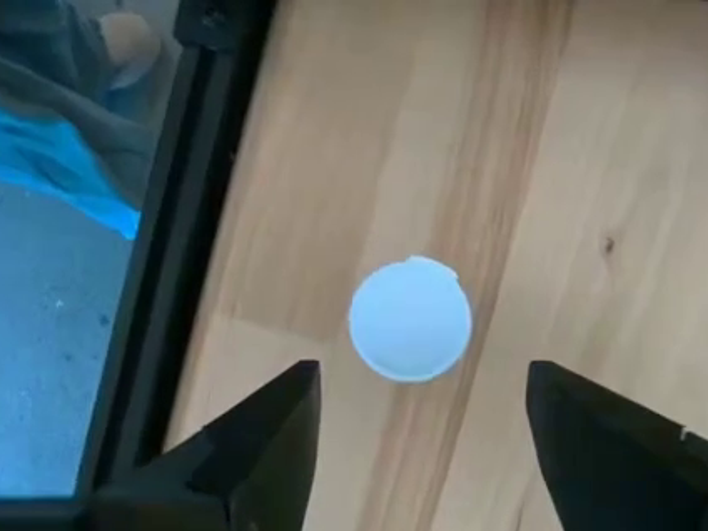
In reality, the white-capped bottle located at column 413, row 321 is 2.6 cm wide.
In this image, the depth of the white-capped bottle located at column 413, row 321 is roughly 11.4 cm.
